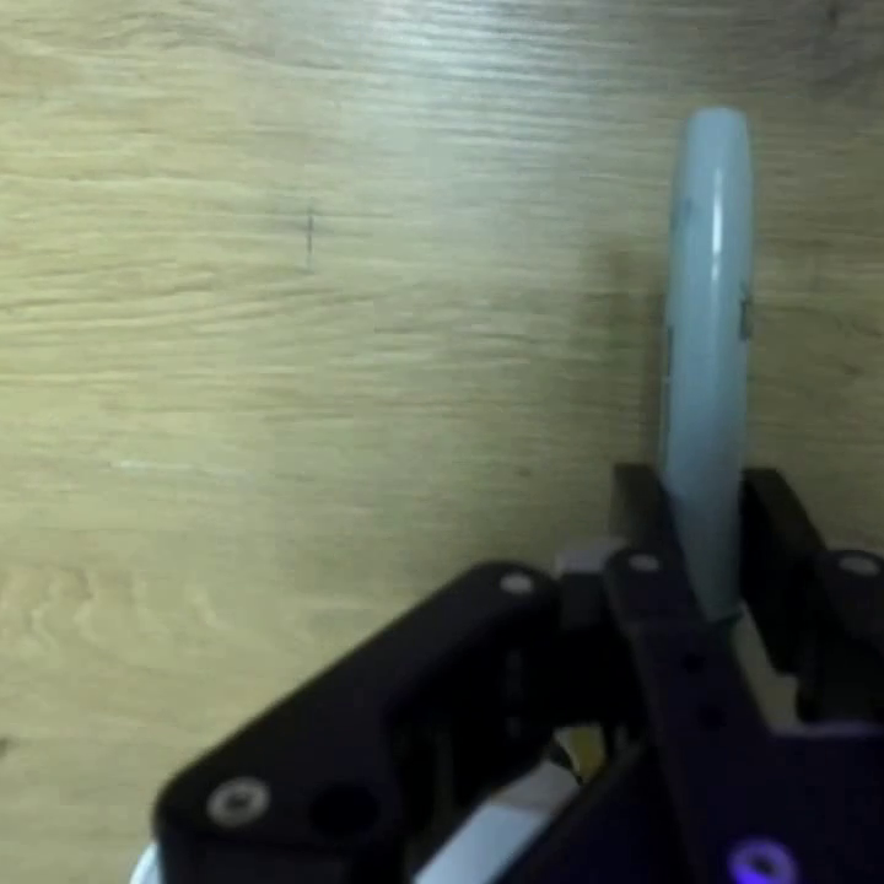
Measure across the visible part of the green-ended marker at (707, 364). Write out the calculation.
Physical size ≈ 1.4 cm
Endpoints: (665, 363), (746, 366)
Size in pixels = √((746 - 665)² + (366 - 363)²) = 81 px
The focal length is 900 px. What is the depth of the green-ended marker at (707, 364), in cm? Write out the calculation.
Depth = focal length · physical size / size in pixels = 900 · 1.4 / 81 = 15.6 cm
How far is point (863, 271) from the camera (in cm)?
27.3
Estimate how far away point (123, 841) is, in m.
0.33
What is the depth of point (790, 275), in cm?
27.4
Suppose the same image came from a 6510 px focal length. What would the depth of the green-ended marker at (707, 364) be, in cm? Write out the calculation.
Depth = focal length · physical size / size in pixels = 6510 · 1.4 / 81 = 112.5 cm
